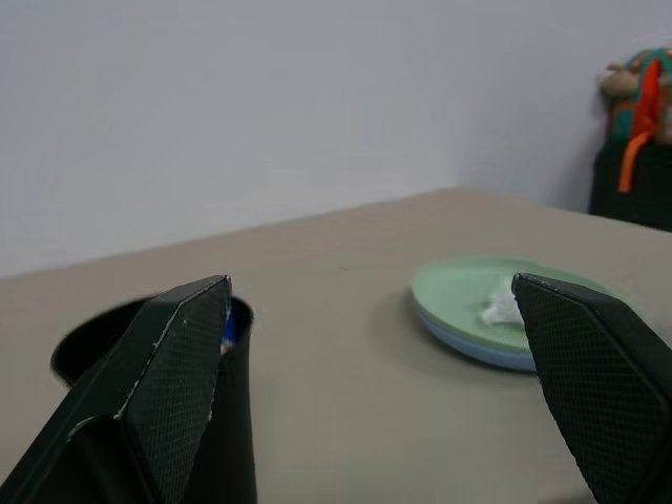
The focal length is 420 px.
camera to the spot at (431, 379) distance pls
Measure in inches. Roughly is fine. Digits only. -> 13
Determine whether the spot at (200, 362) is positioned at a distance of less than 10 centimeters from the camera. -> yes
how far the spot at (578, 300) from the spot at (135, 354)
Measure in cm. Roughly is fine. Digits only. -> 8
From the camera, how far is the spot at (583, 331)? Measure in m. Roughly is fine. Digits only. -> 0.07
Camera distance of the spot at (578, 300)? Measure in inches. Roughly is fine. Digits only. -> 3
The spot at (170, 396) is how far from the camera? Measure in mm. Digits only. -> 68
